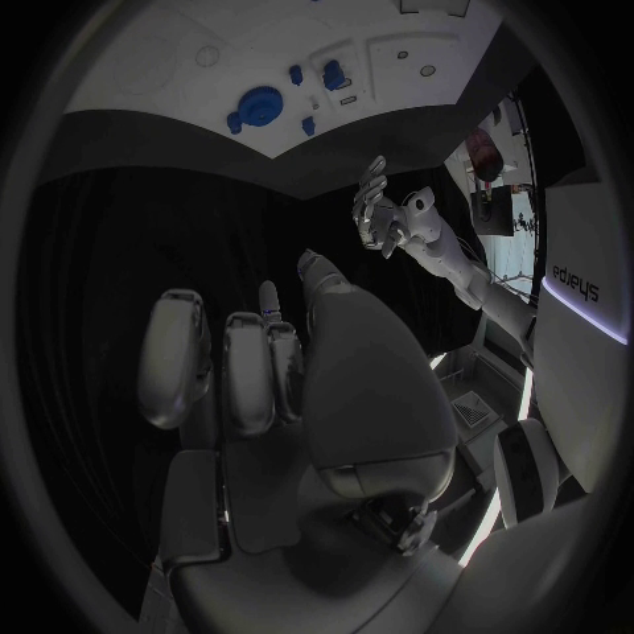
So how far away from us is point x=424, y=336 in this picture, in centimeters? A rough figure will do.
121 centimeters.
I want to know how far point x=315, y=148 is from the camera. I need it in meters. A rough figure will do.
0.34 meters.
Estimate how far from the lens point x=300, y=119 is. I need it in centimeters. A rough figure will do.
23 centimeters.
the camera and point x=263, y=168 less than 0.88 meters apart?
Yes.
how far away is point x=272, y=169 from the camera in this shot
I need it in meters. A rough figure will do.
0.39 meters.
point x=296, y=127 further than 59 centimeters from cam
No.
